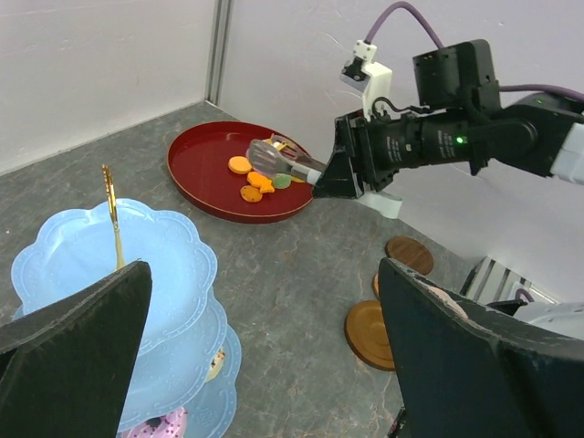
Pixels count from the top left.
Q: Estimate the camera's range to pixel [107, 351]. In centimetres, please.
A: About 10.4 centimetres.
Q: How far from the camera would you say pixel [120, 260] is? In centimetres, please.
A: Pixel [120, 260] sits about 32.6 centimetres away.
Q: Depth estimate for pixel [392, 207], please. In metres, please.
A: The camera is 0.493 metres from pixel [392, 207].
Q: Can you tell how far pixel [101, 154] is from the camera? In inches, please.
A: It's roughly 28.5 inches from the lens.
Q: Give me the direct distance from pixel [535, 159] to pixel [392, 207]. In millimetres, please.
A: Straight line: 164 millimetres.
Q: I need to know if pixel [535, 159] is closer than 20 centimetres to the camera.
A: no
